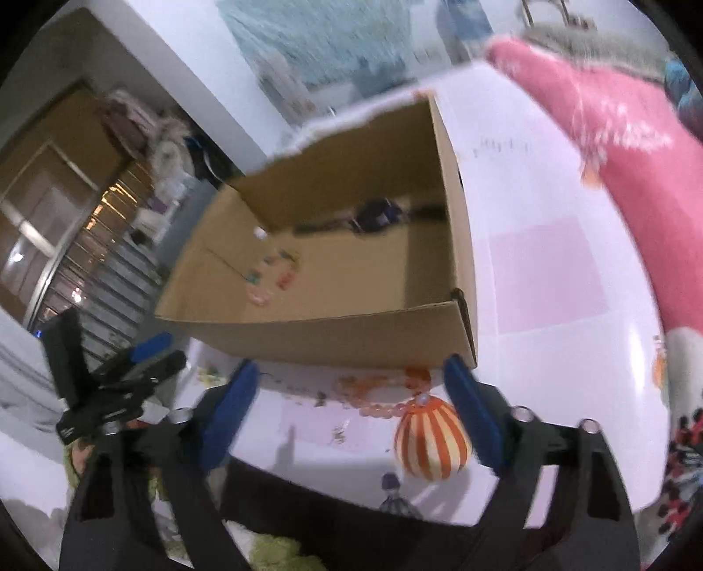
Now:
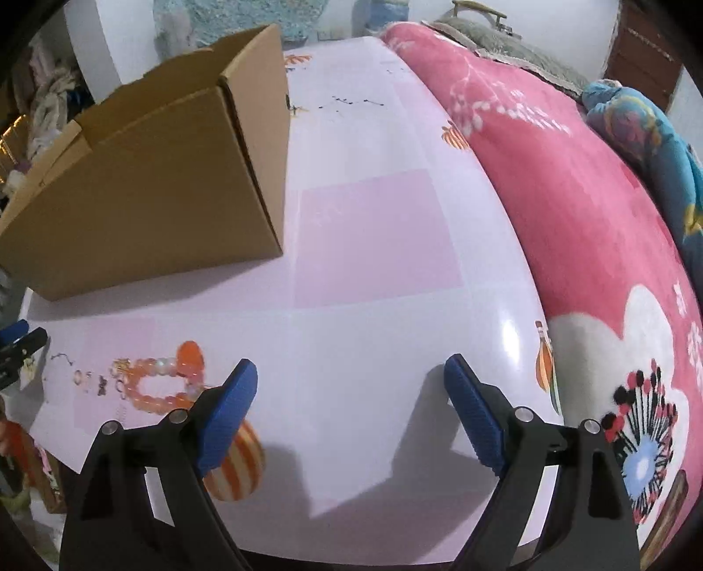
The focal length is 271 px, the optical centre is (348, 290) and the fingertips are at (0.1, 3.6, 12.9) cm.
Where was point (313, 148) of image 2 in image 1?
[483, 198]
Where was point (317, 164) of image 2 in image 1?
[491, 215]
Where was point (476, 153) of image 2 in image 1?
[608, 190]
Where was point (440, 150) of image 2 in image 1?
[581, 193]
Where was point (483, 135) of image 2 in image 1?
[609, 168]
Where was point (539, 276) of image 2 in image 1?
[659, 298]
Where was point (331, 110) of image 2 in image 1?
[485, 154]
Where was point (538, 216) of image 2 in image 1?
[656, 245]
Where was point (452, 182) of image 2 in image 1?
[593, 225]
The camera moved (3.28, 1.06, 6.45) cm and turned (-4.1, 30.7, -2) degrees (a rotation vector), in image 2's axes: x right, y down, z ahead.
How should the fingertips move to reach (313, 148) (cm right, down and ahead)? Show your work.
Match in image 1: (483, 198)
Lens distortion: too large to triangulate
Depth by eye ≈ 21.1 cm
Right of the camera ≈ -3.0 cm
Down from the camera ≈ -12.3 cm
Offset = (right, down, depth) − fingertips = (-3.0, -12.3, 21.1) − (0.1, 3.6, 12.9) = (-3.1, -15.9, 8.2) cm
Between the fingers? no
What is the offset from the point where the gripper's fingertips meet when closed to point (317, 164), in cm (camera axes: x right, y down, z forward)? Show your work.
Match in image 1: (491, 215)
Lens distortion: large, but it mostly cancels out here
With the camera's turn undone = (491, 215) rotated by (4.1, -30.7, 2) degrees = (338, 206)
Disparity in y = 206 − 164 = 42 px
Pixels from centre = 206 − 290 = -84 px
Depth = (focal length × move down − pixels from centre × move ahead) / disparity = (271 × 1.06 − (-84) × 6.45) / 42 = (287.26 − (-541.8)) / 42 = 829.06 / 42 = 19.7 cm
Right of the camera ≈ -2.5 cm
Down from the camera ≈ -9.9 cm
Offset = (right, down, depth) − fingertips = (-2.5, -9.9, 19.7) − (0.1, 3.6, 12.9) = (-2.6, -13.5, 6.8) cm
Between the fingers? no
